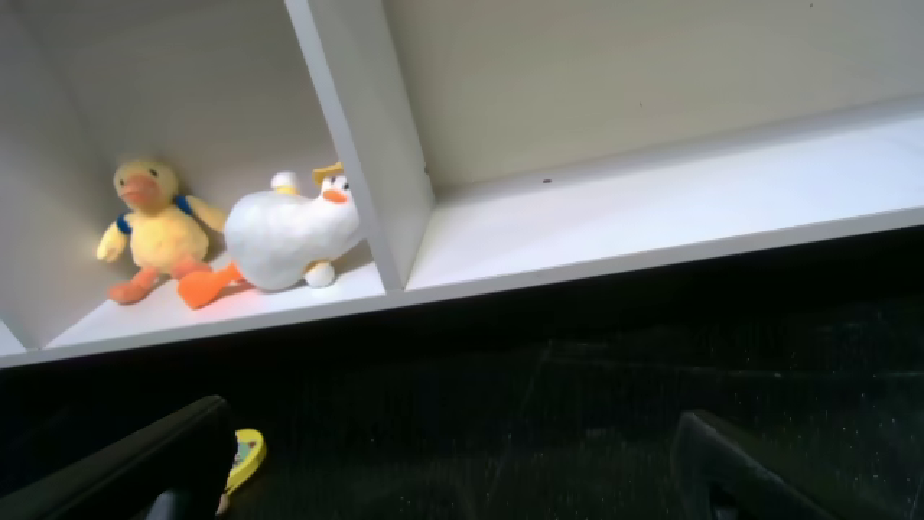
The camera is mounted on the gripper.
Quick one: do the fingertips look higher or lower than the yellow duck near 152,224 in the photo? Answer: lower
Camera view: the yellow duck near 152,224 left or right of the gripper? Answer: left
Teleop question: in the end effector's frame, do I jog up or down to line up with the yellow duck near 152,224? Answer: down
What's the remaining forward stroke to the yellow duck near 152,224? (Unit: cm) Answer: 31.7
